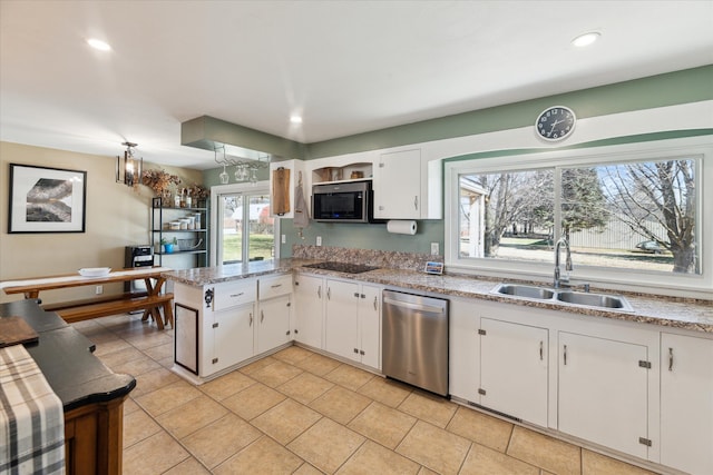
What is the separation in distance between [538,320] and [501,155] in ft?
4.89

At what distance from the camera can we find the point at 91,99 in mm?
2674

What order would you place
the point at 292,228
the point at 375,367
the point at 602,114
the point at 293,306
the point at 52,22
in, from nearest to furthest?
the point at 52,22, the point at 602,114, the point at 375,367, the point at 293,306, the point at 292,228

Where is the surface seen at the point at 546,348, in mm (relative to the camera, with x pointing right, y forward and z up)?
(1267, 2105, -743)

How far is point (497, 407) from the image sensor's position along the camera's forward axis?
229 cm

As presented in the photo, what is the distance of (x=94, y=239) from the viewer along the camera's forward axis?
483cm

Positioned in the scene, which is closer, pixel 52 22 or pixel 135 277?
pixel 52 22

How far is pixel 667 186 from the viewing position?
7.41ft

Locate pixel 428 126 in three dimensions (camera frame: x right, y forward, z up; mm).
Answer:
(719, 3158, 1115)

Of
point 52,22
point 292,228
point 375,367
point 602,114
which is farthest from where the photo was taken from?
point 292,228

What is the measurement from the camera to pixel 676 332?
5.74 ft

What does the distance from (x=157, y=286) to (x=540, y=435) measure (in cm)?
449

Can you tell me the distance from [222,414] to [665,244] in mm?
3444

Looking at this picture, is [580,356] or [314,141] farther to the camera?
[314,141]

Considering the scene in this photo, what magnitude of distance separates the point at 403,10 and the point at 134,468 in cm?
289

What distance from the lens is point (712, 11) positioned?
61.1 inches

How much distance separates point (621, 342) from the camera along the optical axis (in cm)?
188

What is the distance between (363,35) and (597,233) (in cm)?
230

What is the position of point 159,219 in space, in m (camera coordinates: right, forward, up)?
(-3.38, 5.43, 0.31)

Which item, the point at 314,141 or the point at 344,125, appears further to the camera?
the point at 314,141

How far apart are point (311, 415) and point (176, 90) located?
2.70 m

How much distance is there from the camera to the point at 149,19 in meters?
1.63

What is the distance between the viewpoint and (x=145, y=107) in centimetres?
283
